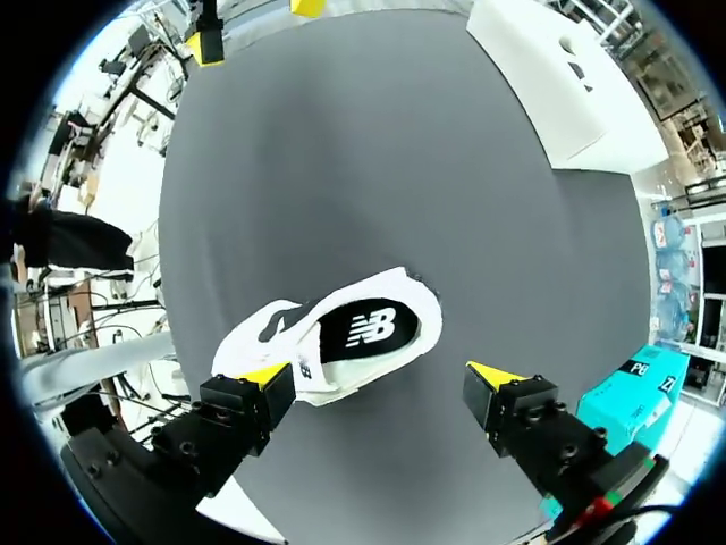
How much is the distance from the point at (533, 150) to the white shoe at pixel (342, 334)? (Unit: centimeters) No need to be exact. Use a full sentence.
A straight line from the point at (533, 150) to the white shoe at pixel (342, 334) would be 38cm long.
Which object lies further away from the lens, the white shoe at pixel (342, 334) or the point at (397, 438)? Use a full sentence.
Comparing the point at (397, 438) and the white shoe at pixel (342, 334), the more distant object is the point at (397, 438).
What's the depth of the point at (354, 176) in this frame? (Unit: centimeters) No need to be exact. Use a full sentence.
The estimated depth of the point at (354, 176) from the camera is 28cm.
